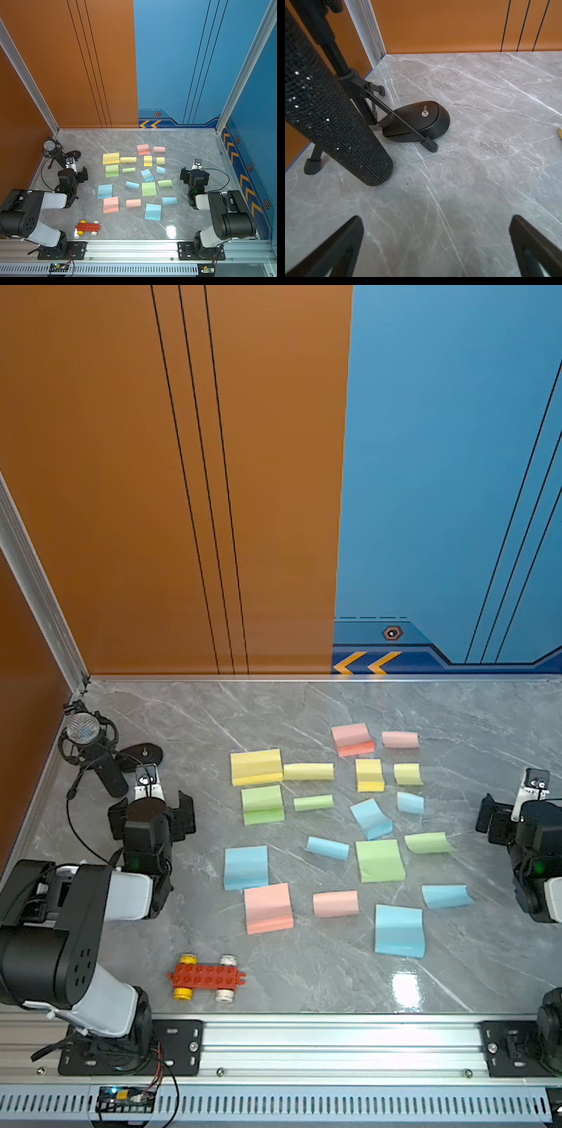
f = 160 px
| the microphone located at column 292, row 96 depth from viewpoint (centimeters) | 9.0 |
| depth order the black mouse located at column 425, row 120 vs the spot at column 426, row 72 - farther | spot at column 426, row 72 |
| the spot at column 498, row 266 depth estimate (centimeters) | 12.4 |
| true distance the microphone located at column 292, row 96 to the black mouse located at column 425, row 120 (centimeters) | 13.4 |
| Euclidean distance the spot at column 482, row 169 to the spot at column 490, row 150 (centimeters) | 2.8 |
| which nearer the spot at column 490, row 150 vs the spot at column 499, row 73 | spot at column 490, row 150 |
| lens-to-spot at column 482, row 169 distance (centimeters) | 17.7 |
